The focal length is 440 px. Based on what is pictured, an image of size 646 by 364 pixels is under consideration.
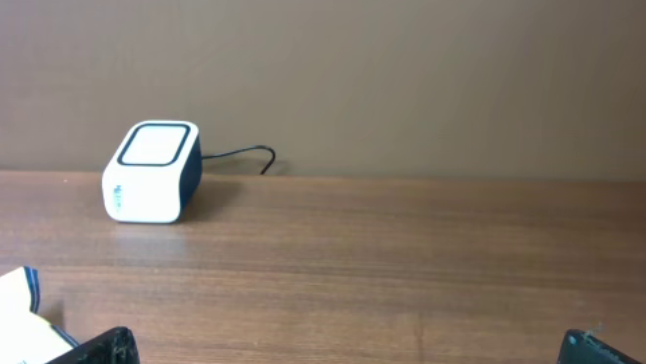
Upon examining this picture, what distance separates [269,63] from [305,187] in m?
0.17

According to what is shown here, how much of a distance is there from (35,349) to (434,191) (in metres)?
0.46

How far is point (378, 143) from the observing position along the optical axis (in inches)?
24.44

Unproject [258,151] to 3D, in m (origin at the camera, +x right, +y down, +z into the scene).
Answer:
(-0.092, -0.044, 0.639)

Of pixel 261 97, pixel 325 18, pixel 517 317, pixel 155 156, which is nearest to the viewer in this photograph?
pixel 517 317

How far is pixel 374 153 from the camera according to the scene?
628 mm

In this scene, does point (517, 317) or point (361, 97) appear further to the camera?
point (361, 97)

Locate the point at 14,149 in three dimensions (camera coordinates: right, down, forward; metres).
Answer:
(-0.455, -0.047, 0.667)

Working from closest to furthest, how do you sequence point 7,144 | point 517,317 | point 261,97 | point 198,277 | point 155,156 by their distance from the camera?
point 517,317, point 198,277, point 155,156, point 261,97, point 7,144

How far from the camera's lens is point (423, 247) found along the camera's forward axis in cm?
46.2

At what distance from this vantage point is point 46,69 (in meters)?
0.61

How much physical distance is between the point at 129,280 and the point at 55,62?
365 millimetres

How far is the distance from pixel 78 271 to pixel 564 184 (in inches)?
24.09

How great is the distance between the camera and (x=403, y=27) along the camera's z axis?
55.6cm

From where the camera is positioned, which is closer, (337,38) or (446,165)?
(337,38)

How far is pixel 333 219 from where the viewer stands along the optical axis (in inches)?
20.43

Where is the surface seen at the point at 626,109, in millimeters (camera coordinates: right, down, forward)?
(419, -100, 574)

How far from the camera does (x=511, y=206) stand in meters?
0.55

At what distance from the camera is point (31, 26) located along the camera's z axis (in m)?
0.59

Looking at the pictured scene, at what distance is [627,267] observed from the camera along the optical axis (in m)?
0.42

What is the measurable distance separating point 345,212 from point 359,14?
0.25 m

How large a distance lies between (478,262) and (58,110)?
1.965ft

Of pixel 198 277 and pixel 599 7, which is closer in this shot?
pixel 198 277
